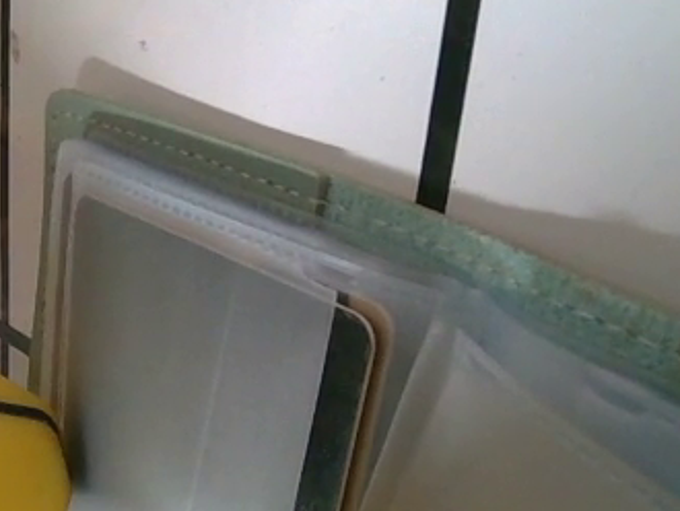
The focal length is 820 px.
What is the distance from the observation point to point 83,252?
0.129m

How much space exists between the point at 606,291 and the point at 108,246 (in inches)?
3.04

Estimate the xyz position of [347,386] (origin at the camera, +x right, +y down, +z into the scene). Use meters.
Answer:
(0.001, 0.015, 0.094)

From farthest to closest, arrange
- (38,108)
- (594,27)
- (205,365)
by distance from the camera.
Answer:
(38,108), (205,365), (594,27)

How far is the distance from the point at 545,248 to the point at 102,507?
8.7cm

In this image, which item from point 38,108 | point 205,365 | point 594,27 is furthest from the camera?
point 38,108

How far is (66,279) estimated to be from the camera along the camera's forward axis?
133mm

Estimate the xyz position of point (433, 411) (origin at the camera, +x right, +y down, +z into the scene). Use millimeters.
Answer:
(10, 17, 89)

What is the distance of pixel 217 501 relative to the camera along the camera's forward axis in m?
0.108

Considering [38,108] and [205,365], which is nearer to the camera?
[205,365]

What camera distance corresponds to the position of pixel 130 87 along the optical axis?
0.406ft

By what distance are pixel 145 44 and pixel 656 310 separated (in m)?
0.081

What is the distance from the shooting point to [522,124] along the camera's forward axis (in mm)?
81

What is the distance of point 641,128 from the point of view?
74 mm

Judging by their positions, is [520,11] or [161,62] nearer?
[520,11]

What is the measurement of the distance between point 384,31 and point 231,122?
0.026 m

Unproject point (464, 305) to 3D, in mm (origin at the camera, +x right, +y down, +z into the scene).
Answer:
(13, 5, 86)

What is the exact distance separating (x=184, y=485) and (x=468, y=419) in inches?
1.86

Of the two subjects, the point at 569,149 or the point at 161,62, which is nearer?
the point at 569,149

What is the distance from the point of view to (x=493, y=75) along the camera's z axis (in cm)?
8.3

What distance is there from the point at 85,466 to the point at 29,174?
55 mm

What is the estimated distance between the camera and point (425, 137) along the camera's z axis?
0.089 metres

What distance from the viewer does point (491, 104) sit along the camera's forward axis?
0.083 m
